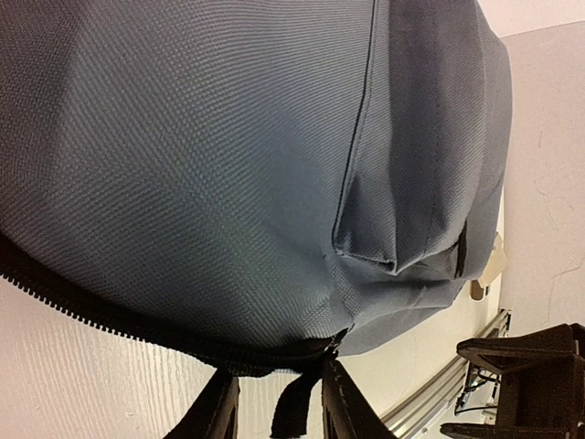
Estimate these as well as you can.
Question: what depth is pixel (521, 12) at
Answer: 492 mm

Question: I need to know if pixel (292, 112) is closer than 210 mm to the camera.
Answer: yep

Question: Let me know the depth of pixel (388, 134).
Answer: 144 mm

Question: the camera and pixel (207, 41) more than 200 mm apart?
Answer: nope

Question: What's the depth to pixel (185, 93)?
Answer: 81 mm

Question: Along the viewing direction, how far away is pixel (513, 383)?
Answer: 159 mm

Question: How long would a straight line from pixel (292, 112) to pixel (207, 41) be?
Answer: 40 mm

